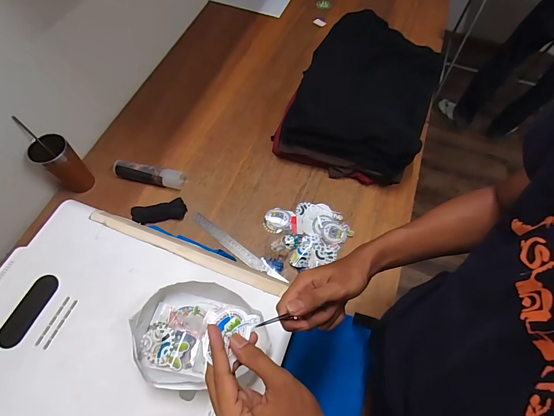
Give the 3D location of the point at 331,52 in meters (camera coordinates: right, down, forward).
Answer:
(0.170, -0.481, 0.971)

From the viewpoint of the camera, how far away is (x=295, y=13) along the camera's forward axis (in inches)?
47.14

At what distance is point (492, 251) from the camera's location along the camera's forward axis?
327 mm

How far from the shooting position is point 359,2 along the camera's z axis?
1330mm

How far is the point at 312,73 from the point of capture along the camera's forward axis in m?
0.946

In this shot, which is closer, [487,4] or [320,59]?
[320,59]

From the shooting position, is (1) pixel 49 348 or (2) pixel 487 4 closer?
(1) pixel 49 348

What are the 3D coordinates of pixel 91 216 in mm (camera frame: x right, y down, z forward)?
(-354, 17, 588)

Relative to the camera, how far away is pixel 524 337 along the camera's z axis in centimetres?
26.3

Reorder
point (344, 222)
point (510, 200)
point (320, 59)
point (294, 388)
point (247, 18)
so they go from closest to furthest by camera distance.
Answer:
point (294, 388), point (510, 200), point (344, 222), point (320, 59), point (247, 18)

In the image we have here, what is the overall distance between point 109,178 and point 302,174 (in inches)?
20.51

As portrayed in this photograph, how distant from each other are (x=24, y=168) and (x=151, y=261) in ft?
1.462

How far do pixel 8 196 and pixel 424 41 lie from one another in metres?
1.554

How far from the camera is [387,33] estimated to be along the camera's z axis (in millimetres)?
975

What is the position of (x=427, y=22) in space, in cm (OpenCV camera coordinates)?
(63.2, -77.6, 131.6)

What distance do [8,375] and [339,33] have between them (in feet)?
3.690

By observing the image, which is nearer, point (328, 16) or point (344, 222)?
point (344, 222)

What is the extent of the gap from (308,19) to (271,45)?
0.221 meters

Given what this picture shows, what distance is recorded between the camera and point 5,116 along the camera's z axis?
65.9 cm

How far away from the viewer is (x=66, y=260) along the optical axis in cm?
54.3

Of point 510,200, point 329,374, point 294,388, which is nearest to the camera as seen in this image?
point 294,388

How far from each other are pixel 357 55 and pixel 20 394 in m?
1.118

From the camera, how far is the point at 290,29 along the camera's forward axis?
3.794 feet
